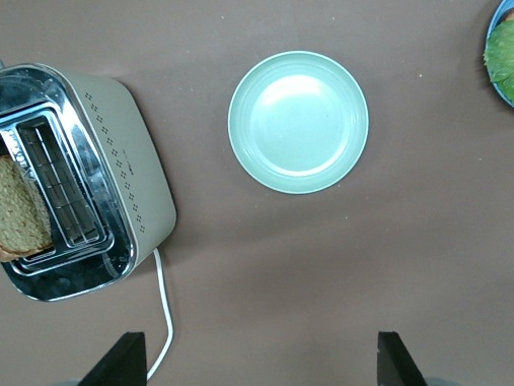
planar TCP move to the blue plate at (297, 111): right 0.023 m; up 0.142 m
jaws-to-bread at (4, 214) translation: left 0.280 m; up 0.017 m; forward 0.236 m
end effector to the blue plate at (297, 111) axial: 0.421 m
